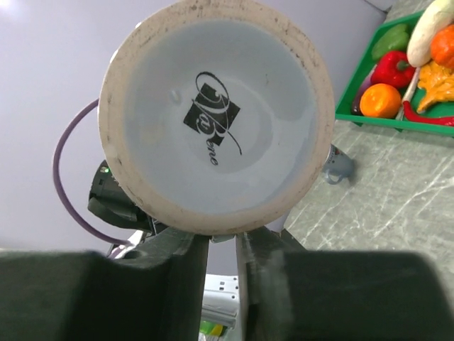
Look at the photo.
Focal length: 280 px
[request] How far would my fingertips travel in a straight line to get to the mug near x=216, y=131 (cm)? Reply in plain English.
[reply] From the end effector fingertips to the mug near x=216, y=131 it is 6.3 cm.
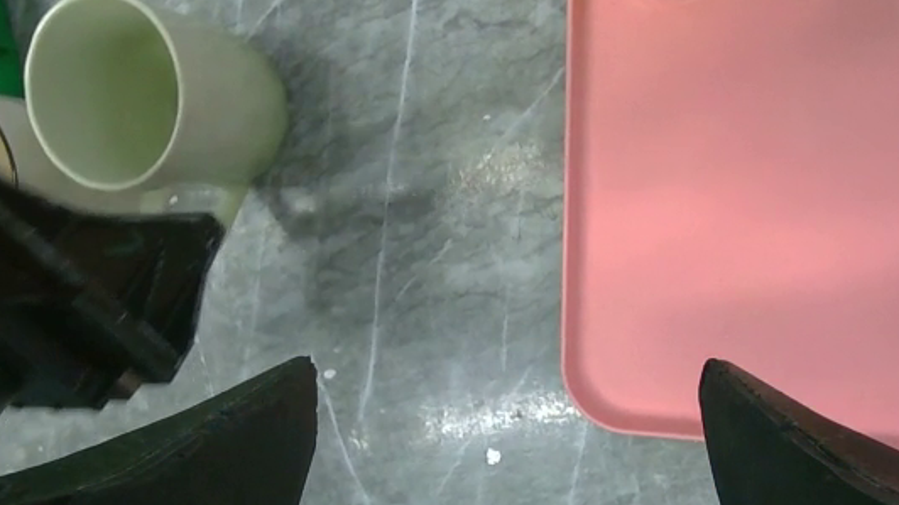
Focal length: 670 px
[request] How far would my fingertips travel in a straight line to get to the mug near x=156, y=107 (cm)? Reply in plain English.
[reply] From the end effector fingertips to the mug near x=156, y=107 it is 32.0 cm.
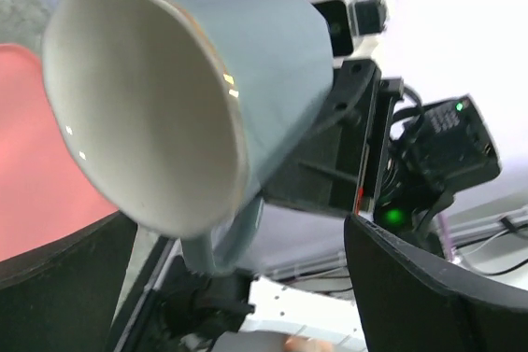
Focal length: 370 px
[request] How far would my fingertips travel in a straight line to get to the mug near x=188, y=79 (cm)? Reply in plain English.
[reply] From the end effector fingertips to the mug near x=188, y=79 it is 6.8 cm.
